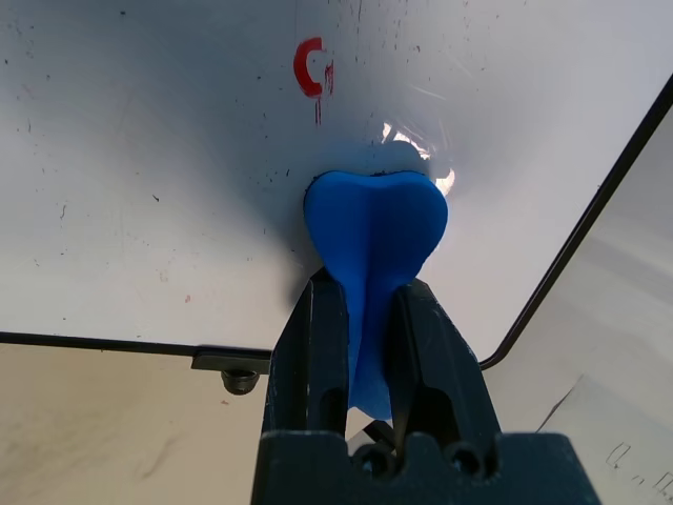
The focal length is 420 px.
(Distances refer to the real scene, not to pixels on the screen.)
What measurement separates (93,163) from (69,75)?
0.022 m

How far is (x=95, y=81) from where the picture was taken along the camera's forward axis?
0.096m

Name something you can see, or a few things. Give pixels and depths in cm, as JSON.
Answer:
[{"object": "red curl", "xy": [301, 67], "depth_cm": 9.8}, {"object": "blue eraser", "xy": [373, 226], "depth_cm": 10.3}]

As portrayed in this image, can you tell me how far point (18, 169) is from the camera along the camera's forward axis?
10.6 centimetres

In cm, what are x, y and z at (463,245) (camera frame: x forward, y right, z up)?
(13.4, 4.3, 0.2)

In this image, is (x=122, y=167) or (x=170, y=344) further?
(x=170, y=344)

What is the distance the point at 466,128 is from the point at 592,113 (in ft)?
0.110

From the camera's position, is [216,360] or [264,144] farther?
[216,360]

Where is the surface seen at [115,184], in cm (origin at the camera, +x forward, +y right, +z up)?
(11.1, -5.8, 1.8)

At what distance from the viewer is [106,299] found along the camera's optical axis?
0.136 meters

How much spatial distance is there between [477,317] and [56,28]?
0.152 meters

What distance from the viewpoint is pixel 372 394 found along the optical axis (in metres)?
0.117

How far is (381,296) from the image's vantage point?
0.352 ft

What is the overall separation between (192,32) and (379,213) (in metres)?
0.059

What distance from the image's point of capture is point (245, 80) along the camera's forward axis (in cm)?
9.9

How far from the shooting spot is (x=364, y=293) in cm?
10.8

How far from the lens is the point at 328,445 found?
0.061 metres

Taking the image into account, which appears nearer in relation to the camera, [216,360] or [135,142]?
[135,142]
